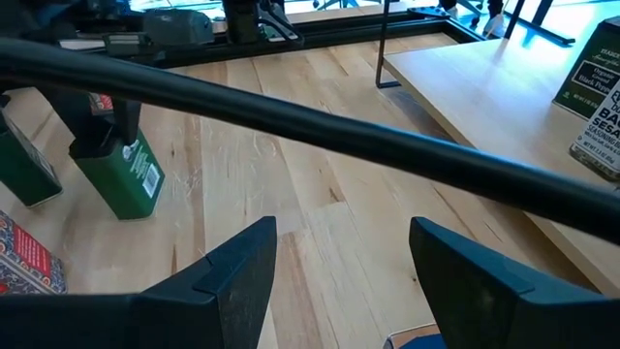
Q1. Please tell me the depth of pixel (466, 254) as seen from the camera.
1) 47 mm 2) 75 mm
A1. 2

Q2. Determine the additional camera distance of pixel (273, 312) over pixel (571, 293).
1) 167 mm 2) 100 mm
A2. 1

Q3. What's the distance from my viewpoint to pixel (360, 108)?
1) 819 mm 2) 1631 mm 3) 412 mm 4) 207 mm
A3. 3

